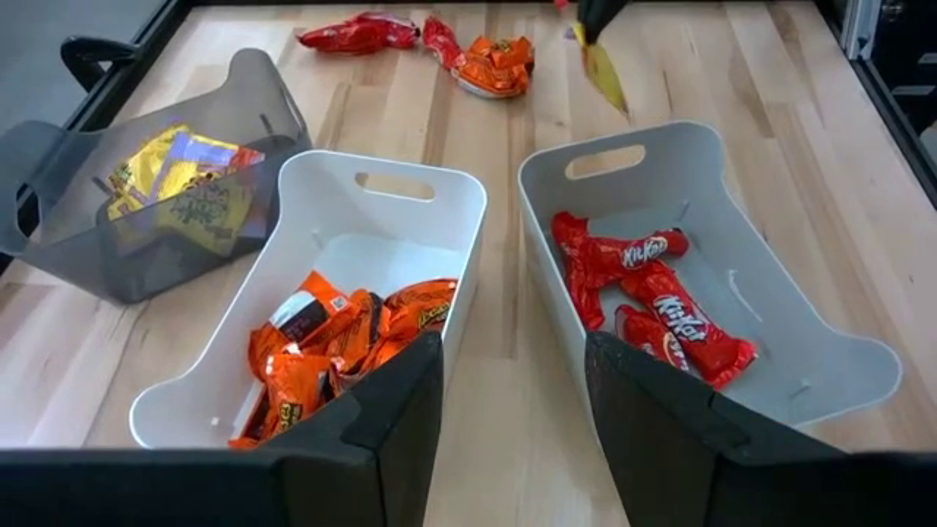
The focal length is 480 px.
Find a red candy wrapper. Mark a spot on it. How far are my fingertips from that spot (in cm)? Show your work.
Where the fingertips would meet: pixel (516, 350), depth: about 11.0 cm
Red candy wrapper: pixel (721, 353), depth: about 28.7 cm
Forward = object depth - fingertip depth = 28.7 - 11.0 = 17.7 cm
Right of the fingertips: about 14.1 cm
Down from the fingertips: about 3.3 cm
Total distance = sqrt(forward^2 + right^2 + down^2) = sqrt(17.7^2 + 14.1^2 + 3.3^2) = 22.9 cm
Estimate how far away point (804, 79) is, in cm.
45.0
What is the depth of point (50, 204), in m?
0.346
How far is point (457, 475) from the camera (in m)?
0.275
